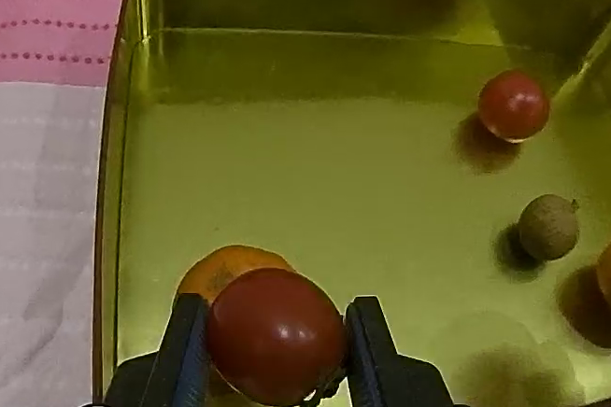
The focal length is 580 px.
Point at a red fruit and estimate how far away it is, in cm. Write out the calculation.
Pixel: (274, 336)
Opposite edges: (226, 287), (324, 385)
Apparent span = sqrt((324 - 226)**2 + (385 - 287)**2) = 139 px
Actual span ~ 2.7 cm
Depth = focal length * actual span / apparent span = 580 * 2.7 / 139 = 11.3 cm
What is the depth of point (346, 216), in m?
0.209
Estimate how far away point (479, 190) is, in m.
0.223
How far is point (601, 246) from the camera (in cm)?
21.7
